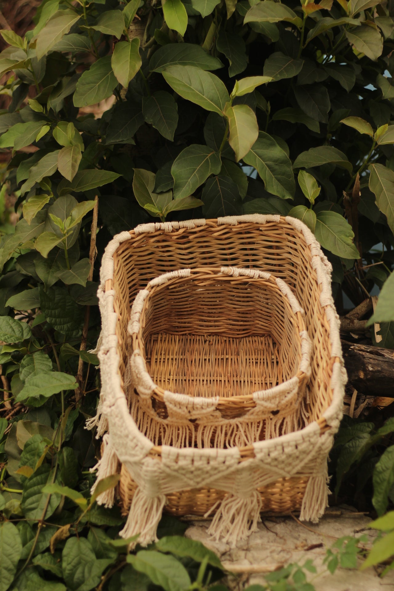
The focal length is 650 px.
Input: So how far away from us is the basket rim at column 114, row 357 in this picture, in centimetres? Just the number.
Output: 88.3
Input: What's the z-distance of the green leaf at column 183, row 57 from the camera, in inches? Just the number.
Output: 42.1
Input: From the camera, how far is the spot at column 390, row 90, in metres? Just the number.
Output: 1.123
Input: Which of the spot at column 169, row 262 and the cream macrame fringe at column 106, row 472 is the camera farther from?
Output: spot at column 169, row 262
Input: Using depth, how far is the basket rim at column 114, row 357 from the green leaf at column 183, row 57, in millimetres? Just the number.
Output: 516
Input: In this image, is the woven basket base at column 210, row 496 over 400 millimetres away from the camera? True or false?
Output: True
